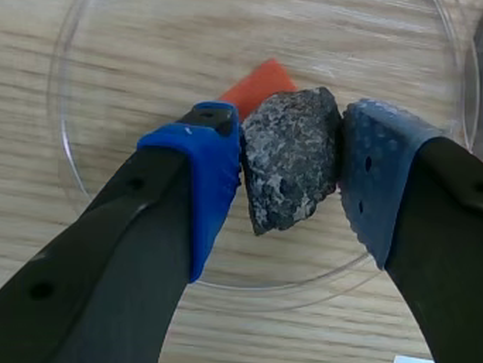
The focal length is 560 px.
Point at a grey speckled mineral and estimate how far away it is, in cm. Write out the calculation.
Pixel: (291, 160)
Endpoints: (243, 167), (338, 154)
Size in the image = sqrt((338 - 243)^2 + (167 - 154)^2) = 96 px
True size: about 2.5 cm
Distance from the camera = focal length * true size / size in the image = 560 * 2.5 / 96 = 14.6 cm
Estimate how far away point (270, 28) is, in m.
0.126
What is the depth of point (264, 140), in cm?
13.3
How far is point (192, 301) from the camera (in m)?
0.141
